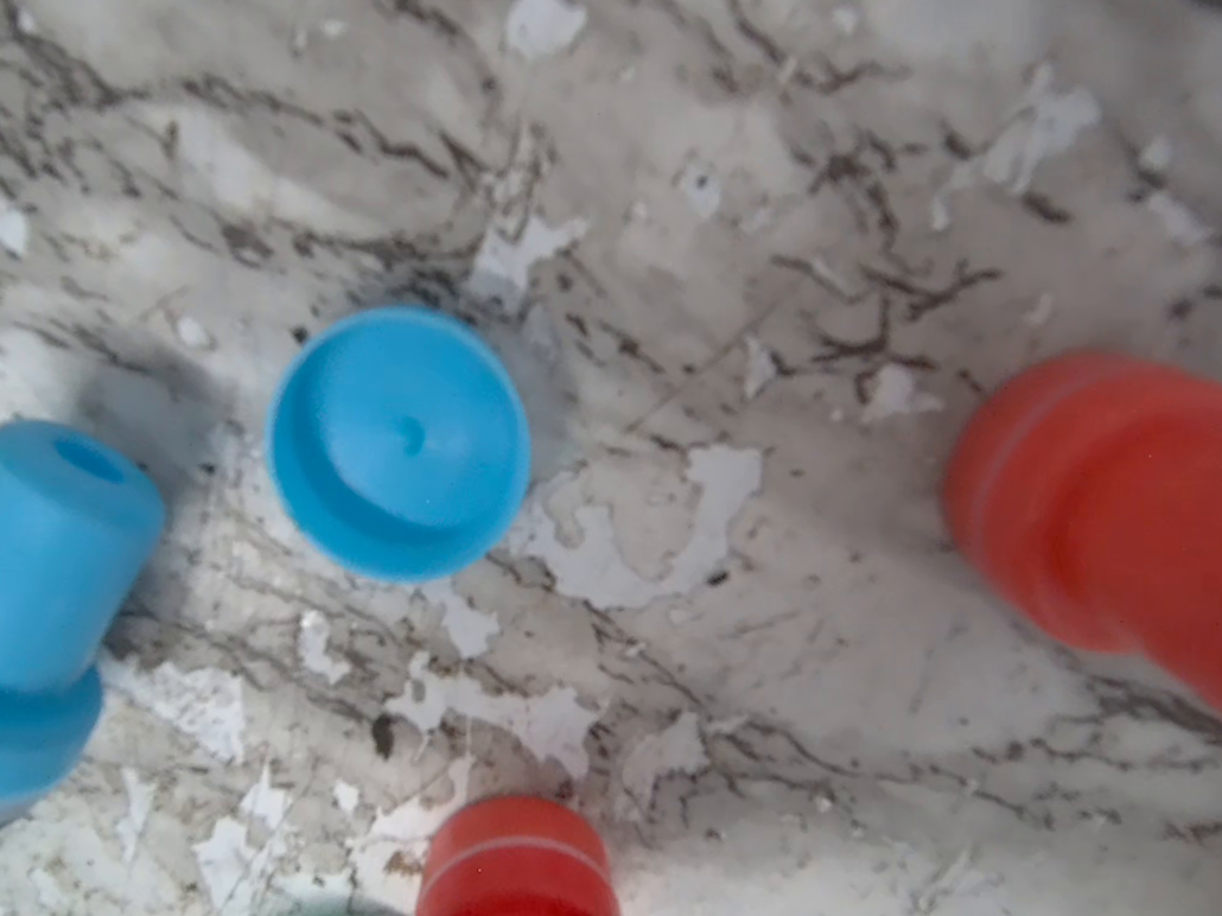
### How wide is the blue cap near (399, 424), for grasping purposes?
about 26 millimeters

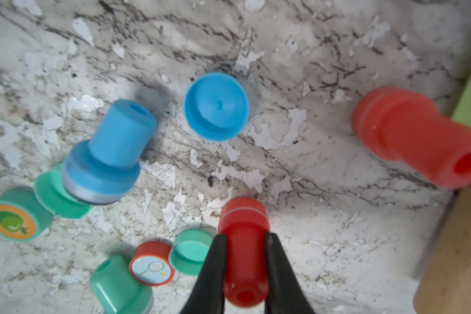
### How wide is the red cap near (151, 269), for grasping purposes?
about 23 millimeters

